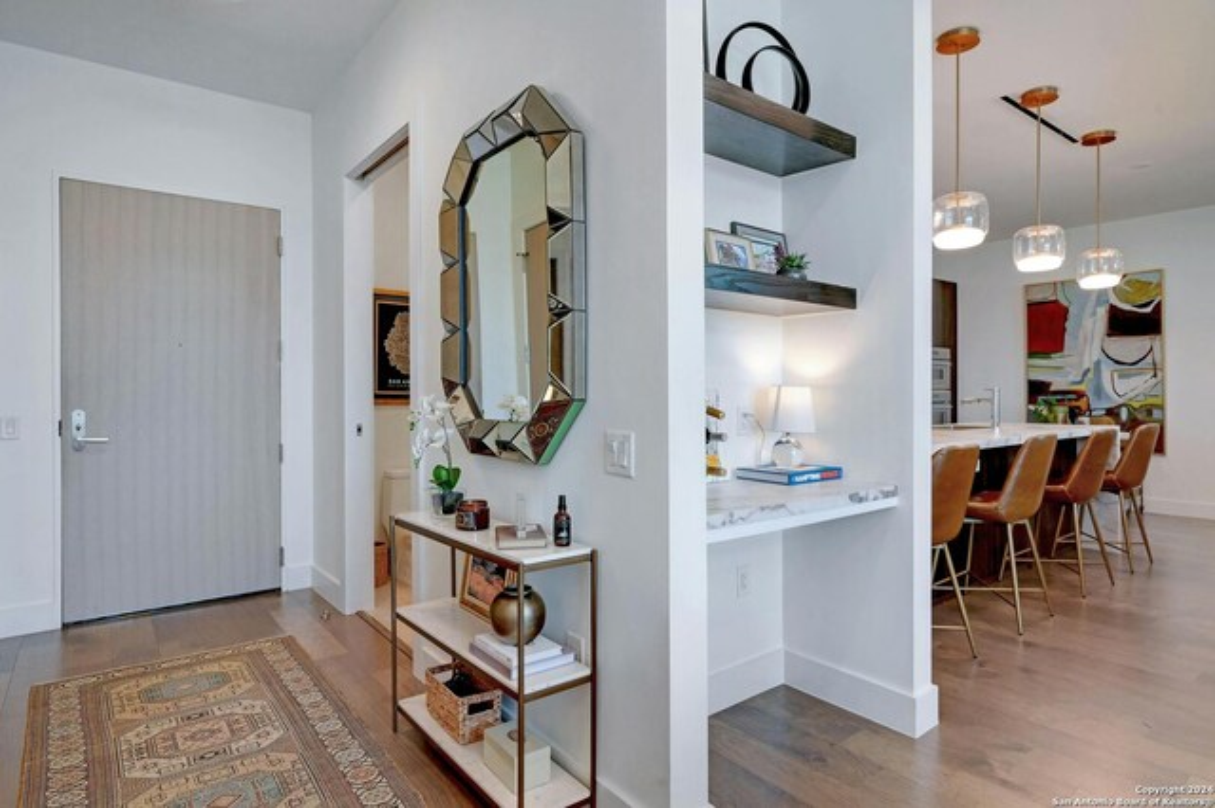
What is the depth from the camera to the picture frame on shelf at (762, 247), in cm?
256.6
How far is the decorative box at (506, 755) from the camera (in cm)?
192.6
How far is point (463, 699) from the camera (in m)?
2.167
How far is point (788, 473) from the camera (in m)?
2.410
